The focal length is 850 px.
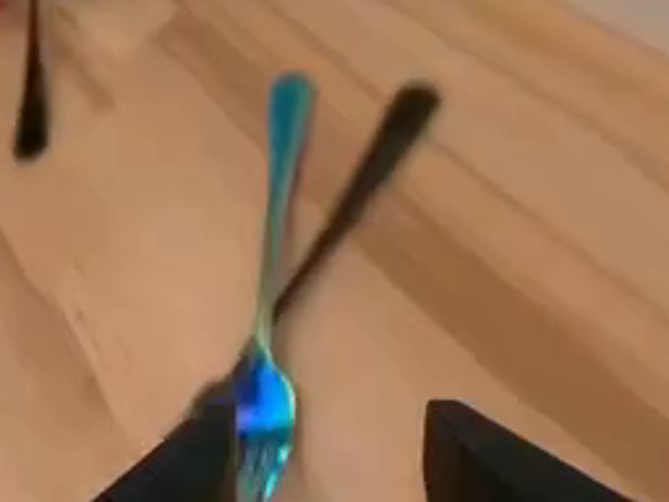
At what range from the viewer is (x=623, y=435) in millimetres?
255

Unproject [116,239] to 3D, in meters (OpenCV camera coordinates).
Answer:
(-0.094, -0.005, 0.357)

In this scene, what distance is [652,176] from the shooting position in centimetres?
29.8

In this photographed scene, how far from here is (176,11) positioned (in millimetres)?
423

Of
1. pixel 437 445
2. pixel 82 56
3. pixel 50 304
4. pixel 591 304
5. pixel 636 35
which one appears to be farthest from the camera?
pixel 82 56

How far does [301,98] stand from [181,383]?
134 millimetres

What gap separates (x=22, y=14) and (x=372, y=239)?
0.890 feet

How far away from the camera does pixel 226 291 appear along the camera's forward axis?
32.6 centimetres

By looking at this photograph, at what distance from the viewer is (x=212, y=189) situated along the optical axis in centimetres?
35.4

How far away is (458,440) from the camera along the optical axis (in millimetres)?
94

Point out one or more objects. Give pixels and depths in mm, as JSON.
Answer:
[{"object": "dark fork", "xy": [343, 218], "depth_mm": 325}, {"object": "blue-teal fork", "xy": [273, 260], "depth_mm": 325}]

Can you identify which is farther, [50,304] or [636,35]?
[50,304]

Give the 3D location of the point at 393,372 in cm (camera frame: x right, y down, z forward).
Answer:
(1.9, 4.1, 28.7)

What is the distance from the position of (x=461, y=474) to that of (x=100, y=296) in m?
0.274

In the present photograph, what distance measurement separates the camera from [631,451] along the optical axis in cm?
25.2

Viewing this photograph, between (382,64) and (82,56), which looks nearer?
(382,64)

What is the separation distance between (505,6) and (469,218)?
102mm

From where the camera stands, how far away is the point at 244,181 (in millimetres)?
352
